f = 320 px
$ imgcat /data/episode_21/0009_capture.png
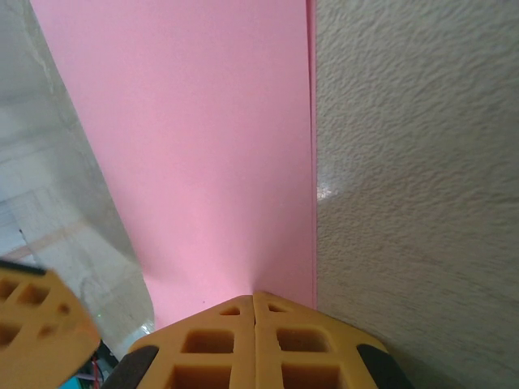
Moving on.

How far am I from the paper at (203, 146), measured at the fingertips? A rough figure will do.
5 centimetres

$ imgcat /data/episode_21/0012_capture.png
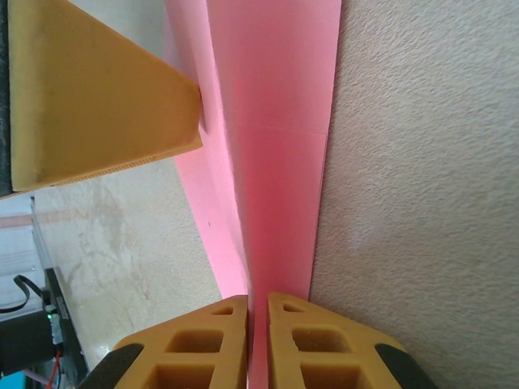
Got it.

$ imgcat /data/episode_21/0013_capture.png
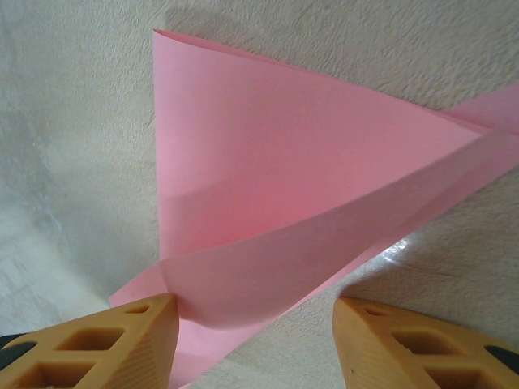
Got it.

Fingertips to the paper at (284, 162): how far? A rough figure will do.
5 centimetres

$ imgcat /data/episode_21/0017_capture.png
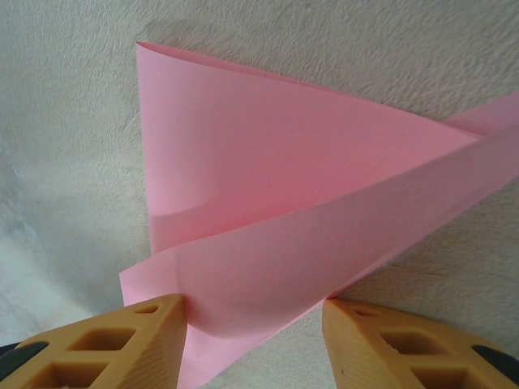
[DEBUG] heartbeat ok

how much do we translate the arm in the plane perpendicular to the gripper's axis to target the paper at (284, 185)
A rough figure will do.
1 centimetre right / 4 centimetres up

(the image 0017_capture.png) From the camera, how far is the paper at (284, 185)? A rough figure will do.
7 centimetres

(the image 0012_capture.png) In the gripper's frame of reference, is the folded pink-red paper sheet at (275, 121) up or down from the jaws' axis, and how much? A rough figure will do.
5 centimetres up

